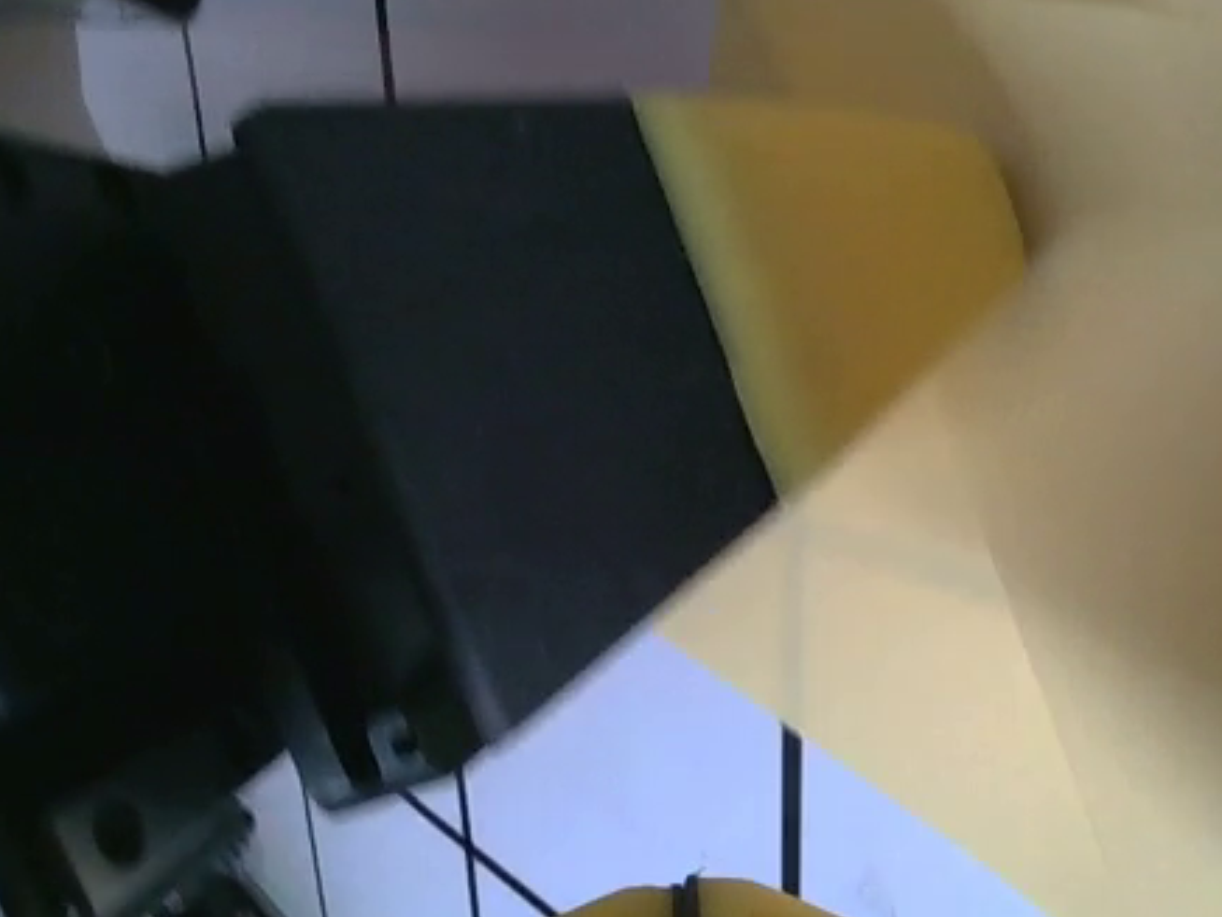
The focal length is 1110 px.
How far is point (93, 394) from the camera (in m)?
0.09
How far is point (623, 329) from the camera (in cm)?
9.0
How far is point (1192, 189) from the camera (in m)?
0.10
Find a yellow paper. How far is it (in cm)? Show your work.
Location: (1097, 601)
Opposite edges: (1028, 890), (1163, 14)
Apparent size = √((1163 − 1028)² + (890 − 14)²) = 886 px
Actual size ≈ 9.4 cm
Depth = focal length × actual size / apparent size = 1110 × 9.4 / 886 = 11.8 cm
